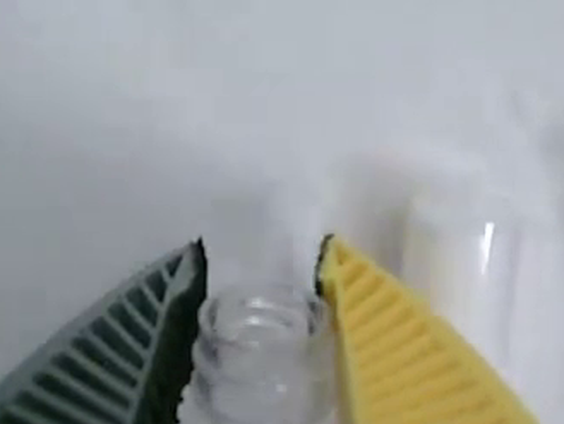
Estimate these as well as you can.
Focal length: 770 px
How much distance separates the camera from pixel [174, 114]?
Looks like 0.146 meters.

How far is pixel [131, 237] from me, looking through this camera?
Approximately 0.153 meters.

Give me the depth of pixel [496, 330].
0.150 meters.

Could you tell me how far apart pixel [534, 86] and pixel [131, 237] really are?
Straight line: 0.081 meters.

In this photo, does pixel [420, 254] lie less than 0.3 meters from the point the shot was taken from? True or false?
true

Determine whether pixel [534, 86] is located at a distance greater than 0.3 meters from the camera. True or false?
false

